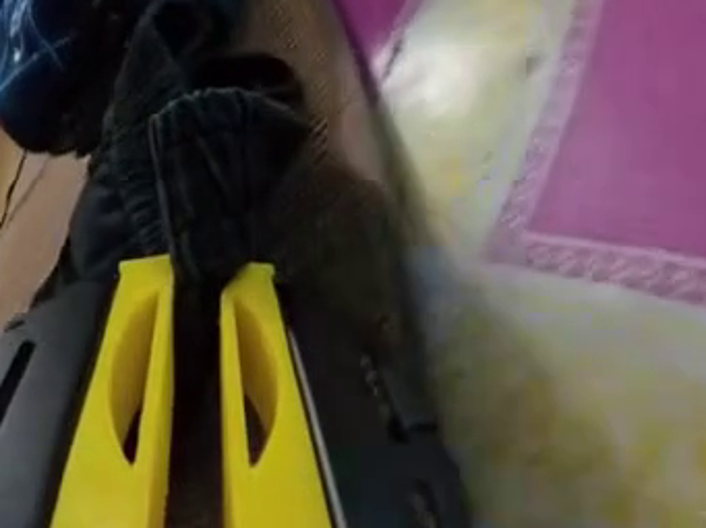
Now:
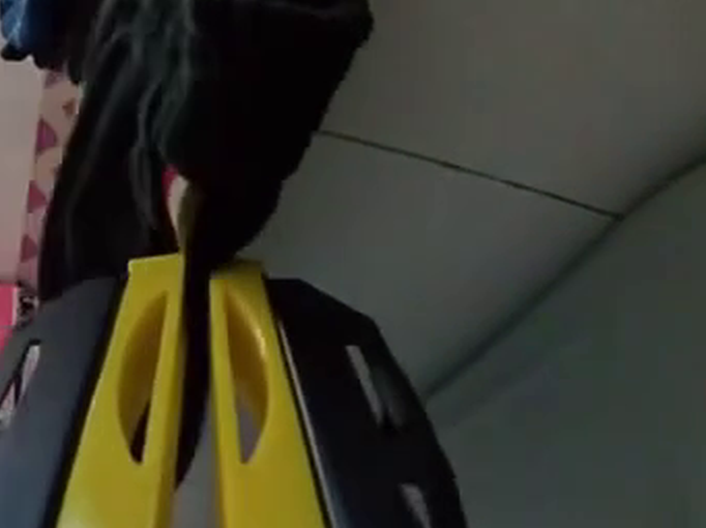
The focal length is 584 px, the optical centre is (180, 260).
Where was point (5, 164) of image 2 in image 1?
out of view
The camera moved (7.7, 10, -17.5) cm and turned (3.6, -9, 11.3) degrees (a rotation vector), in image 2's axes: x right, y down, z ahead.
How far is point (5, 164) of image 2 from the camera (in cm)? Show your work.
In image 1: out of view, so can't triangulate
Estimated depth: about 281.5 cm
